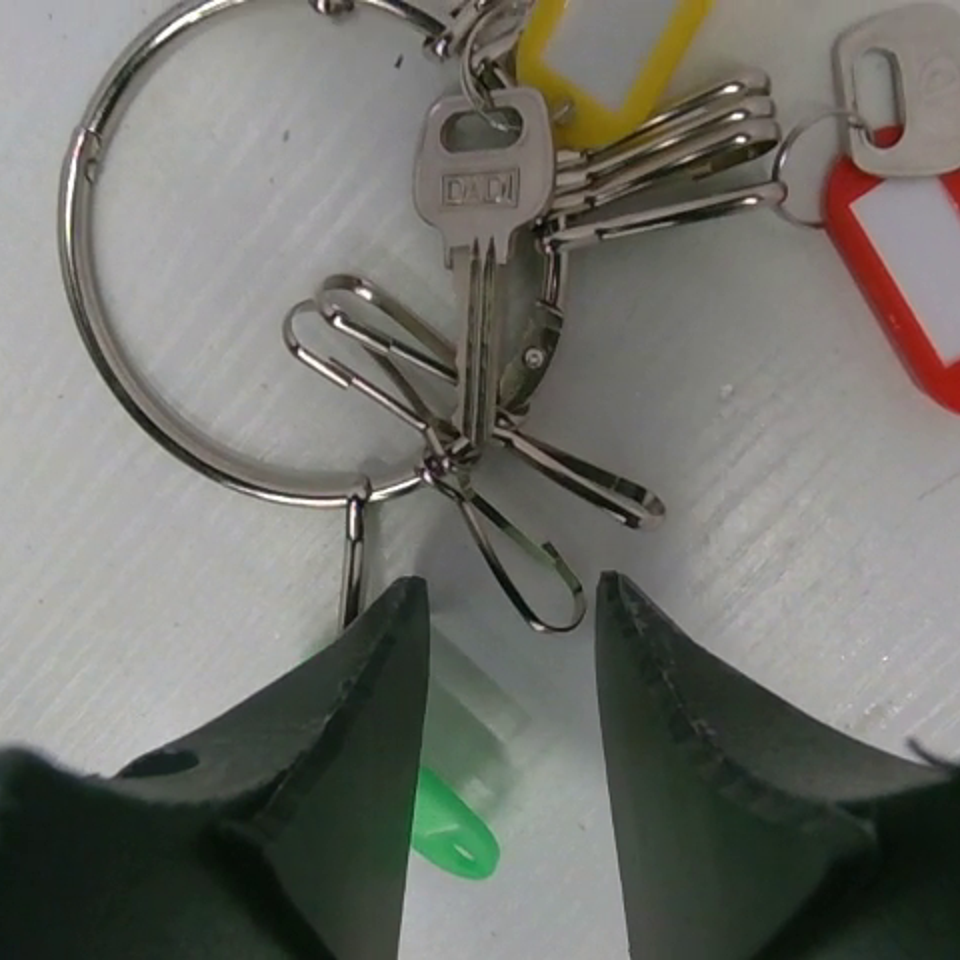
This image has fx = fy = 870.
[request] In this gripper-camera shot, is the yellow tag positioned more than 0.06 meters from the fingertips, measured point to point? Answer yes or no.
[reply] Yes
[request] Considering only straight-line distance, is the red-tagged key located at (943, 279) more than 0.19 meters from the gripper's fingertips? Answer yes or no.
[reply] No
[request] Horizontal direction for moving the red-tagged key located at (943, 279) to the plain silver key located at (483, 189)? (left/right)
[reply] Left
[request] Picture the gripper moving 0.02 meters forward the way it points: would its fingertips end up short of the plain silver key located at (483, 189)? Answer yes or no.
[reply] Yes
